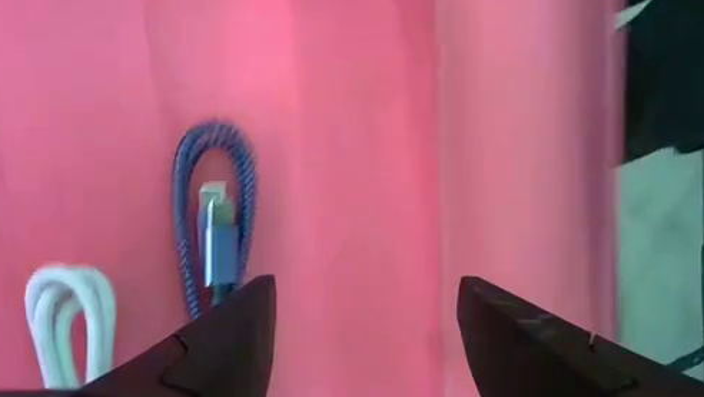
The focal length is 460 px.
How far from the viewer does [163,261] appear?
5.64 inches

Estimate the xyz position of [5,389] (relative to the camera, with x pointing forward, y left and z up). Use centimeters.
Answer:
(12.5, 10.0, -5.5)

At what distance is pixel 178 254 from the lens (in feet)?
0.475

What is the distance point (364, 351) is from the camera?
17.9 centimetres

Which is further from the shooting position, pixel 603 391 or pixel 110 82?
pixel 110 82

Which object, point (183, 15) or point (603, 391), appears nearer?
point (603, 391)

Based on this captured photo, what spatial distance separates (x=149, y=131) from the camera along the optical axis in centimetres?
13.9

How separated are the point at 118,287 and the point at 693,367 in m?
2.274

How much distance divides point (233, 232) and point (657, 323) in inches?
78.58

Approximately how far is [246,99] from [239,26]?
0.023 metres

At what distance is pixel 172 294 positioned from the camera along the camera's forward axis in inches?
5.70

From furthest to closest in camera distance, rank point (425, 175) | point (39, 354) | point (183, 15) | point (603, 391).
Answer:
point (425, 175) → point (183, 15) → point (39, 354) → point (603, 391)

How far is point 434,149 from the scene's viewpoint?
0.186m

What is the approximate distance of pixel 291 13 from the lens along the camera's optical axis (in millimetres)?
158

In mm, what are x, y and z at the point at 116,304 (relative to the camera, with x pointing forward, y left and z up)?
(137, 72, -33)

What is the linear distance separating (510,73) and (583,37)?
41mm

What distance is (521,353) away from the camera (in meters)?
0.079

